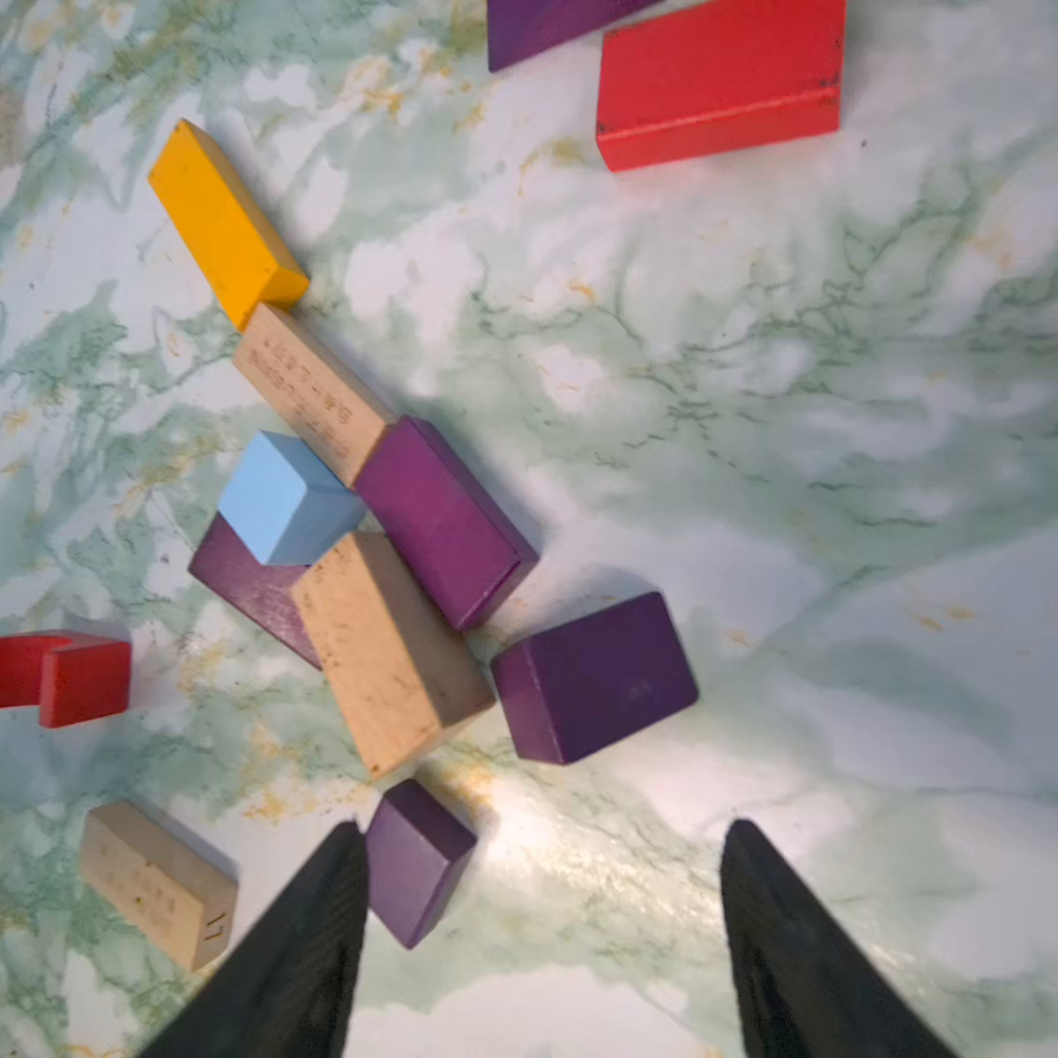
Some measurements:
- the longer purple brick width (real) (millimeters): 32
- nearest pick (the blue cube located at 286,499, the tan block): blue cube
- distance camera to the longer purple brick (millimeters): 177
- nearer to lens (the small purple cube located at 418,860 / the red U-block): small purple cube
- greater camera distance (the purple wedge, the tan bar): purple wedge
